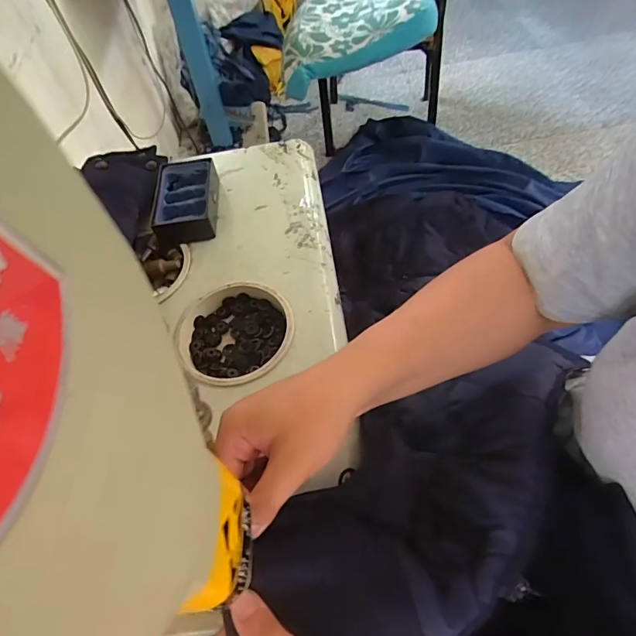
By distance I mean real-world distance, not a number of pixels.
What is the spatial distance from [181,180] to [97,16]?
104.6cm

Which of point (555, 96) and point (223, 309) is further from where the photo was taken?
point (555, 96)

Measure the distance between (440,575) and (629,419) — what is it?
0.140 metres

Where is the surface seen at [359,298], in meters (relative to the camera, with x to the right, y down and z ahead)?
(0.113, -0.054, 1.241)

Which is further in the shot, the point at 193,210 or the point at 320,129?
the point at 320,129

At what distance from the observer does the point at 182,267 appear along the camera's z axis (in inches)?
18.11

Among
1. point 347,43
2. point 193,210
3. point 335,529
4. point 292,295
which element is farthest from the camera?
point 347,43

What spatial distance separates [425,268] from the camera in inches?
49.39

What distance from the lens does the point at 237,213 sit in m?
0.497

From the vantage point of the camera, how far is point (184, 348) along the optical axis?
41.0 centimetres

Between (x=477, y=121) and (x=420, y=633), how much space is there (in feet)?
6.011

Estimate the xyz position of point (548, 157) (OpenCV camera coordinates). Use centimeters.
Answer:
(80.7, -56.1, 159.1)

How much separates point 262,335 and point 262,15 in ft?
6.374

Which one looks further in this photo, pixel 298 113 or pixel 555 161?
pixel 298 113

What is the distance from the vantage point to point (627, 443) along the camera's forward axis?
0.257 m

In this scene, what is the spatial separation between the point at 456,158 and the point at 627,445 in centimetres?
139.7

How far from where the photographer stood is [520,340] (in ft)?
1.177

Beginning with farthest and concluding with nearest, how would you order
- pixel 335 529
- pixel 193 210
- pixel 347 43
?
pixel 347 43, pixel 193 210, pixel 335 529

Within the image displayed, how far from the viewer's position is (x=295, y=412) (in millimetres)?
260

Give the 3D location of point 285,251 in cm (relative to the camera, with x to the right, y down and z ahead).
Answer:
(-3.2, -6.7, 45.6)

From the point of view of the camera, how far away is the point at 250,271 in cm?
44.2

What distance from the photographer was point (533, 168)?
5.091ft

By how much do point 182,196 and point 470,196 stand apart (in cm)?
114.1
